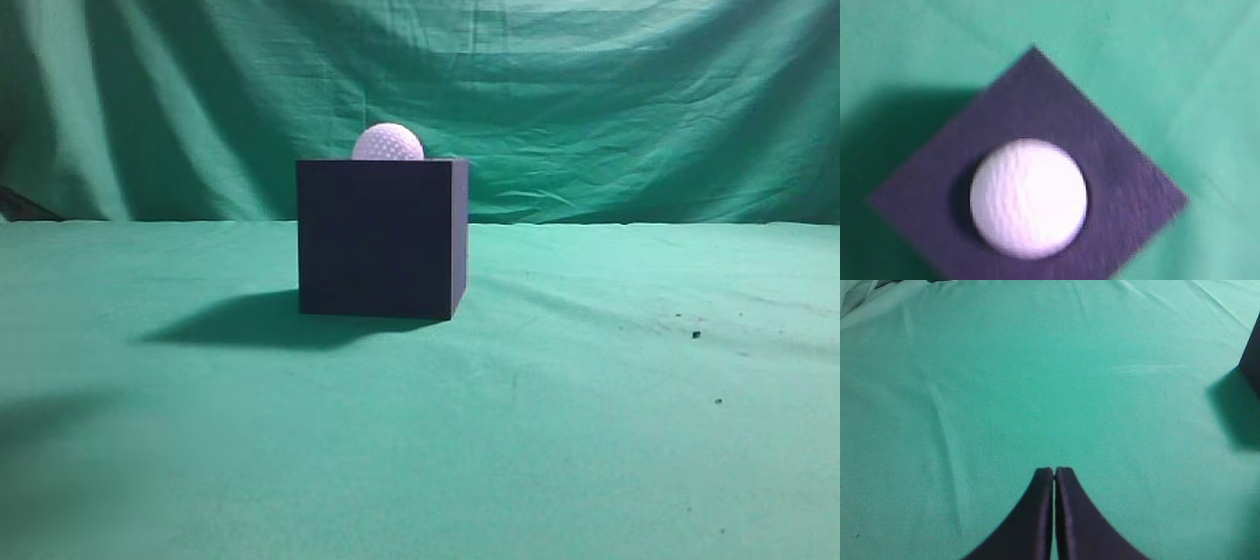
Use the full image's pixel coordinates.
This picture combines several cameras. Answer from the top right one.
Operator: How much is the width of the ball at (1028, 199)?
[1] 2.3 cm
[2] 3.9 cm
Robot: 2
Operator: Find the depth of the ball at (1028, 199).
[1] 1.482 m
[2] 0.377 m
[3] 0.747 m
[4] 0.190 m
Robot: 4
